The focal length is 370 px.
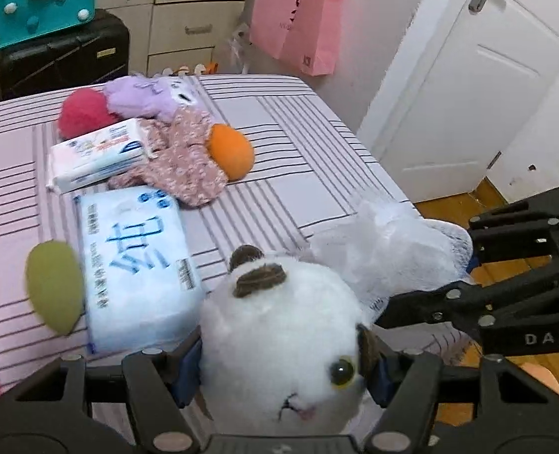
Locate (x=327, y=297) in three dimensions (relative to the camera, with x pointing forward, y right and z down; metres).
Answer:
(0.120, 0.016, 0.023)

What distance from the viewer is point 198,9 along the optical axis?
1056mm

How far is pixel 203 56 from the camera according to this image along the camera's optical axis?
1.23 metres

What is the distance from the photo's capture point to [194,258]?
0.26m

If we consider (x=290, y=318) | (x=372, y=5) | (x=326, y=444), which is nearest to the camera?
(x=326, y=444)

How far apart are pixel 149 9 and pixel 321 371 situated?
1181 millimetres

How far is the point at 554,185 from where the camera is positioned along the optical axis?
51.85 inches

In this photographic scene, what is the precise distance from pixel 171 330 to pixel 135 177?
0.12 meters

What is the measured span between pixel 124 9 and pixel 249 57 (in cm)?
45.1

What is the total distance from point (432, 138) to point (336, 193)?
0.93 metres

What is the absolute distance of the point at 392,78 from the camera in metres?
0.83

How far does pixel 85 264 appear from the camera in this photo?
0.22m

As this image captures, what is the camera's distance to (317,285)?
122 millimetres

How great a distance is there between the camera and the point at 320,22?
32.13 inches

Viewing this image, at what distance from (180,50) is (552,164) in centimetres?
158.3

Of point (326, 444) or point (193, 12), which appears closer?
point (326, 444)

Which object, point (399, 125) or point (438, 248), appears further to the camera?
point (399, 125)

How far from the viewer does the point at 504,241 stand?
18.6 cm

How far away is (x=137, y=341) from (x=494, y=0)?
105.2 cm

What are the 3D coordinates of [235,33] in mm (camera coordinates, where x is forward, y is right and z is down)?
(1170, -152, -678)

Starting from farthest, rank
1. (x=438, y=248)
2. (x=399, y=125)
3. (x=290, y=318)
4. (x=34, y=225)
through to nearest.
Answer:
(x=399, y=125) → (x=34, y=225) → (x=438, y=248) → (x=290, y=318)

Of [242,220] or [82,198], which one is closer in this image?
[82,198]

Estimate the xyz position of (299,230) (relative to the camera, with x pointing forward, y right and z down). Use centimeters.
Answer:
(30.6, 1.6, 0.2)
